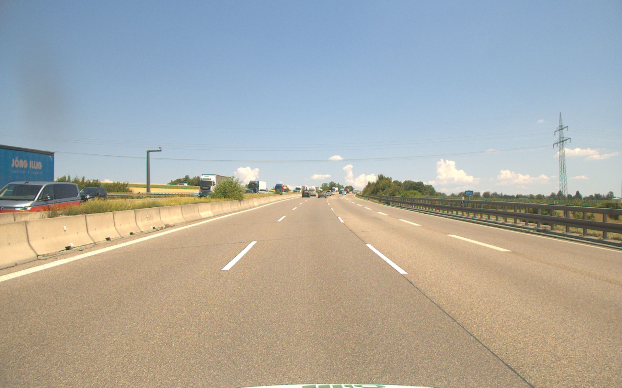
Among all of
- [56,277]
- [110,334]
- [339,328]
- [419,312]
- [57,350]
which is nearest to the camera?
[57,350]

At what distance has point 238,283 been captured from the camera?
28.6ft

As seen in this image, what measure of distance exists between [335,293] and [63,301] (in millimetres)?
3863

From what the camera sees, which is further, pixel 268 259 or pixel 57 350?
pixel 268 259

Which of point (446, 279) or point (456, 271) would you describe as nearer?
point (446, 279)

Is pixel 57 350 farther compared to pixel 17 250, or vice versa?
pixel 17 250

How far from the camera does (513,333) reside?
5.87 metres

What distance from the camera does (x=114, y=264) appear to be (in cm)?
1085

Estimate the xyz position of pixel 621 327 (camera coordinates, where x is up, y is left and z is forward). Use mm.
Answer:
(-1537, -3613, 6190)

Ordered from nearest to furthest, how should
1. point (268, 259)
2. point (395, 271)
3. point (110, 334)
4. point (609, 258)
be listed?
1. point (110, 334)
2. point (395, 271)
3. point (268, 259)
4. point (609, 258)

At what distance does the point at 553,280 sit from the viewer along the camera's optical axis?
31.7 feet

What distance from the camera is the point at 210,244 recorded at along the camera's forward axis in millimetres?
15461

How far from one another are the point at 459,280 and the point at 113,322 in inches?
235

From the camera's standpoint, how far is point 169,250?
43.9ft

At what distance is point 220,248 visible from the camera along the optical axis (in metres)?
14.1

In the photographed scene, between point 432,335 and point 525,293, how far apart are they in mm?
3307

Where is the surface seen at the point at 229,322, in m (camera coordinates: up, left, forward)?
(-1.48, 1.02, 6.15)

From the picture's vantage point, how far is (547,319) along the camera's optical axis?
6519mm

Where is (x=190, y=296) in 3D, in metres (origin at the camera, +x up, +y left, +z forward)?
(-1.47, 1.84, 7.65)

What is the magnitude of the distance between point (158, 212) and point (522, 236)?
46.3ft

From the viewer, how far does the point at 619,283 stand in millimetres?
9354

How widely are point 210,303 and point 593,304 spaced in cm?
548

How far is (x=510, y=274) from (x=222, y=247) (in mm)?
7656
